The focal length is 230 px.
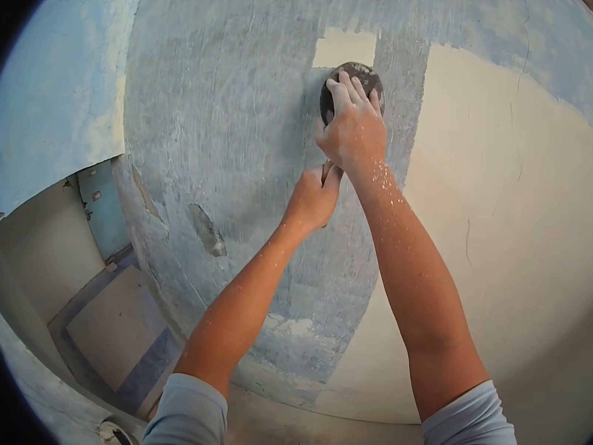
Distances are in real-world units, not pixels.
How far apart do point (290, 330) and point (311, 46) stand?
0.879 metres

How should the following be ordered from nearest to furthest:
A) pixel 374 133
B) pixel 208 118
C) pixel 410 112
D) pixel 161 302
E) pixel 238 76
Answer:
pixel 374 133, pixel 410 112, pixel 238 76, pixel 208 118, pixel 161 302

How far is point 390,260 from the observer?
0.264 metres

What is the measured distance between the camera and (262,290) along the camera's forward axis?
0.288 m

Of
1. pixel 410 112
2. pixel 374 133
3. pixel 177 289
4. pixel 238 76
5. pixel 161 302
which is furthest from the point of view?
pixel 161 302

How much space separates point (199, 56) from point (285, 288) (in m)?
0.693

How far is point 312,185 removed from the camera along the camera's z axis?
1.066 feet

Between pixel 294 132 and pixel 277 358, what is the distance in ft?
3.292

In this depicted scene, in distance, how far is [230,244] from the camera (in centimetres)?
67.4

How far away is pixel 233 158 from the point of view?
523 mm

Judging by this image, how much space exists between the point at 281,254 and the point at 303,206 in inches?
2.88

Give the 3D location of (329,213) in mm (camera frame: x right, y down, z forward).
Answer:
(47, -13, 323)

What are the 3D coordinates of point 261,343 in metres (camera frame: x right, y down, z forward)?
(-0.170, 0.553, 0.932)

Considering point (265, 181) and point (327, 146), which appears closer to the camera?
point (327, 146)

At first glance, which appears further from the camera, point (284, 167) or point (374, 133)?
point (284, 167)

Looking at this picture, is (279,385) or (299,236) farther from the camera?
(279,385)

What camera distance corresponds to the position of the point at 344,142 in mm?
283

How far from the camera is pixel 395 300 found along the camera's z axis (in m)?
0.261

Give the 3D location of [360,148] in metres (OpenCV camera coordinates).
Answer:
(0.083, -0.097, 0.280)

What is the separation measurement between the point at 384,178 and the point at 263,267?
19.8 centimetres

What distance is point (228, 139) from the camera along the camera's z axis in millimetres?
503

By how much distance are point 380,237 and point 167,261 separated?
94.1 centimetres

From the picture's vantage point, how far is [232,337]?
267 millimetres
